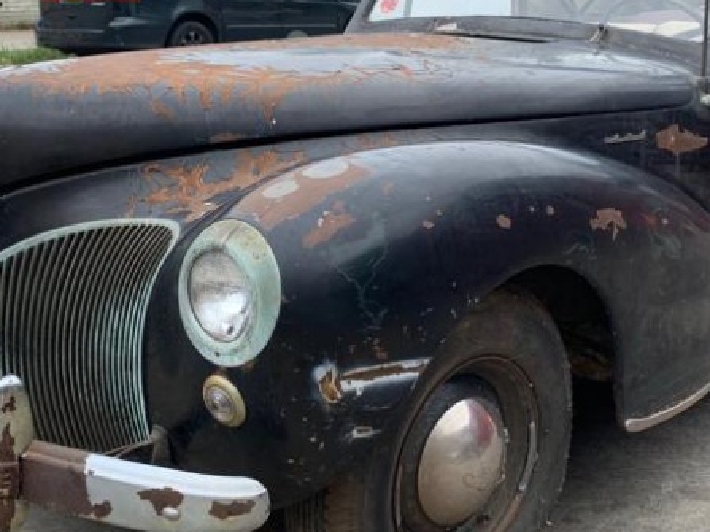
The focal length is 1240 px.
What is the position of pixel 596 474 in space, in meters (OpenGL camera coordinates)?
(0.72, -0.62, -3.69)

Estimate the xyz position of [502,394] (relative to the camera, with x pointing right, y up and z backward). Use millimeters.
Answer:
(339, -294, -2844)

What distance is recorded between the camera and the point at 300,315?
2325 mm

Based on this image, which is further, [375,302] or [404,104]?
[404,104]

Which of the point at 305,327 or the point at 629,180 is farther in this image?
the point at 629,180

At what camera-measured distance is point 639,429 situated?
315 cm

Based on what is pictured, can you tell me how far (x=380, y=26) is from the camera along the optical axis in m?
4.29

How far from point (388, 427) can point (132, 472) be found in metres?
0.50

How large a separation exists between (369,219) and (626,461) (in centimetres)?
172

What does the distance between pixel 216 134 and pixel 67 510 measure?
832 mm

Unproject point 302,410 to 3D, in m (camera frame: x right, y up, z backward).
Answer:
(-0.10, -0.27, -2.36)

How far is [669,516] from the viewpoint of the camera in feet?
11.2

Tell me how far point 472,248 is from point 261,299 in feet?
1.59

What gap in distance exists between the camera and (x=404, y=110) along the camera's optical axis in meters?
2.87

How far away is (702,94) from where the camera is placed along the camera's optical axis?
3.37m

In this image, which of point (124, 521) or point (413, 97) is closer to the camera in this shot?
point (124, 521)

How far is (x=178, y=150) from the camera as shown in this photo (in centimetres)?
268

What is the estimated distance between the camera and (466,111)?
2.95 m

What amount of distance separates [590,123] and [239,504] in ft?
4.53

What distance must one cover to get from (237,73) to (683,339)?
134cm

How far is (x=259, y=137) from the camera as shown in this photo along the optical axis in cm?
268
